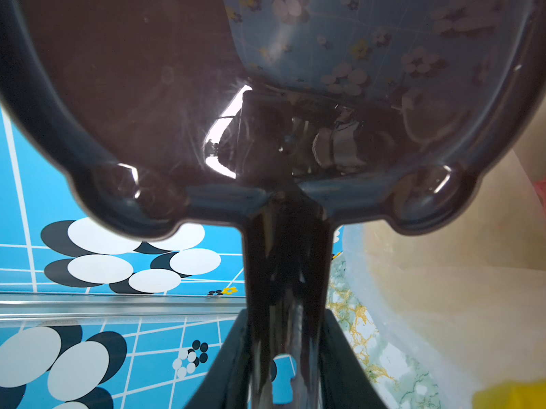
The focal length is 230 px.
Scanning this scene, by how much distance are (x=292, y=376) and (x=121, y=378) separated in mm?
528

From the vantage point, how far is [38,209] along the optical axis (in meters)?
0.31

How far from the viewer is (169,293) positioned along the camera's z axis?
521 millimetres

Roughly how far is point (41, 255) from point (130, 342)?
0.22 meters

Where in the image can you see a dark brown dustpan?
(155,89)

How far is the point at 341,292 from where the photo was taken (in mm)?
503

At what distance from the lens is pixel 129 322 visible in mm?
492

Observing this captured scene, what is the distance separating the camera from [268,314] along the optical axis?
0.277 feet

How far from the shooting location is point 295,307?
8.3 centimetres

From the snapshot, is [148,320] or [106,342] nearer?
[106,342]

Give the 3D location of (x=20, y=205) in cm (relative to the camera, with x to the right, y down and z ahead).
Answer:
(-30.9, 0.0, 29.9)

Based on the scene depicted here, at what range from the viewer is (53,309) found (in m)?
0.43

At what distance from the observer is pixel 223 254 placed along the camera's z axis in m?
0.45

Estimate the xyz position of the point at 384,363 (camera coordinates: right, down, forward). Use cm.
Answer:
(19.1, 25.3, 39.7)

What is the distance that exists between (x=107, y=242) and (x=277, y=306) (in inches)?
15.28

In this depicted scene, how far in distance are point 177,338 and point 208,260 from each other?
0.626ft

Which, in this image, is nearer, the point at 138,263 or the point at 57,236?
the point at 57,236
